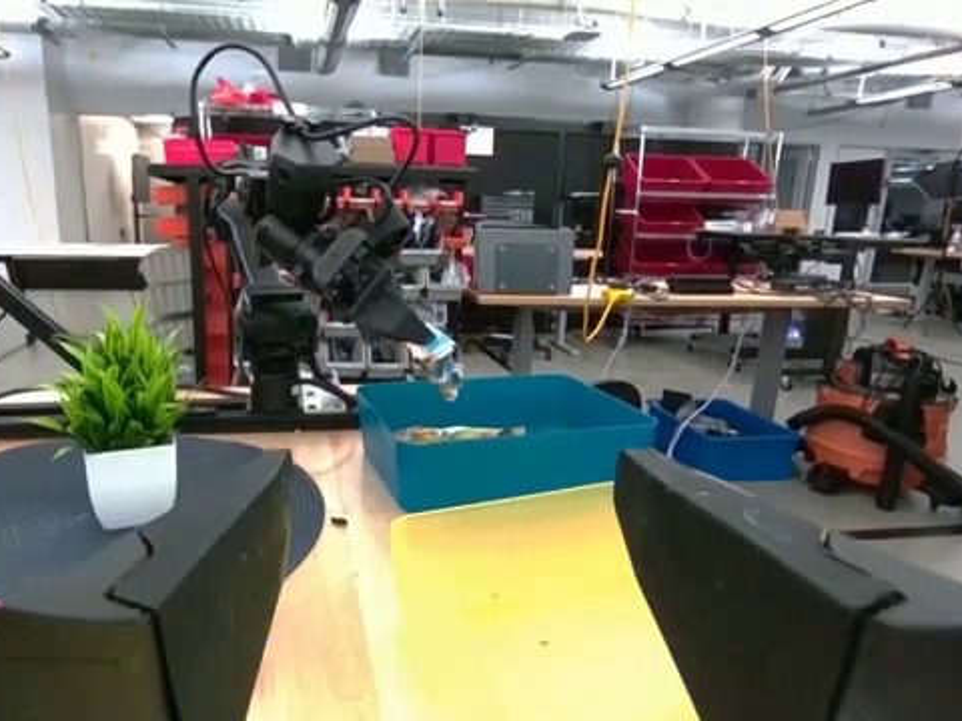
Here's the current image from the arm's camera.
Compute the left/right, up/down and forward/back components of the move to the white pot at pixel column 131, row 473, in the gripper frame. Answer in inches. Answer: 8.2 inches to the left, 7.5 inches down, 12.9 inches forward
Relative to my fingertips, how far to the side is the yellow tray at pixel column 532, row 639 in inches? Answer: 2.8 inches to the right
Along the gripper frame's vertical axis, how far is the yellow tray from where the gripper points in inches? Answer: 9.3 inches down
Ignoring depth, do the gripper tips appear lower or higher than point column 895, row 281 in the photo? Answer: lower
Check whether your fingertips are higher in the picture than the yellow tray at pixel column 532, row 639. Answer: yes
